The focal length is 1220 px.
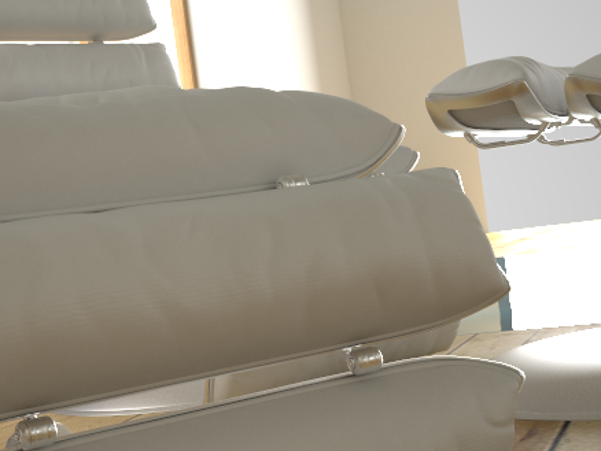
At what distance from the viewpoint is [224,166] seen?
998 millimetres

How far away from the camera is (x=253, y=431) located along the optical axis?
2.88 feet

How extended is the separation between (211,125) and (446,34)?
6609mm

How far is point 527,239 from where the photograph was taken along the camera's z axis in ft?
19.6

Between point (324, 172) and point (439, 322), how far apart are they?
164 mm

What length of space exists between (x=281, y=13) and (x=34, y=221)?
19.4ft

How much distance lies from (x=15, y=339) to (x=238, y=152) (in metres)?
0.31

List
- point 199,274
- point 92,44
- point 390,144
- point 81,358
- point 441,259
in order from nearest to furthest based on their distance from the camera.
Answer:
point 81,358
point 199,274
point 441,259
point 390,144
point 92,44

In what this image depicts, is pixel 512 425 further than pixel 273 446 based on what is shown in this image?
Yes

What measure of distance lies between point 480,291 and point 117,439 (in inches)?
13.0

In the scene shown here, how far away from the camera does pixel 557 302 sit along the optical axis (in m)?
2.78

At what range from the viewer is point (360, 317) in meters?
0.93

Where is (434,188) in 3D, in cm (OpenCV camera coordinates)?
(11, -3, 99)

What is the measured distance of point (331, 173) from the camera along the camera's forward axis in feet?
3.48

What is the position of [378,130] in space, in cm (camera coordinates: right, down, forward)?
(7, -8, 109)

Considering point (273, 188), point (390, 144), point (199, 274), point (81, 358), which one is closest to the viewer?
point (81, 358)

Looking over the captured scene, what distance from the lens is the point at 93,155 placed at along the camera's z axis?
93 cm

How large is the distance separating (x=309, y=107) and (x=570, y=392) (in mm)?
583

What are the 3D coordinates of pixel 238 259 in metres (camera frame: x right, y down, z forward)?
(-0.04, 0.02, 0.86)

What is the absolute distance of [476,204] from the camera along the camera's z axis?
745cm

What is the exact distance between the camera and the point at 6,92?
2.20m

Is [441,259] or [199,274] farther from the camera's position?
[441,259]

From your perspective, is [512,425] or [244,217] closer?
[244,217]
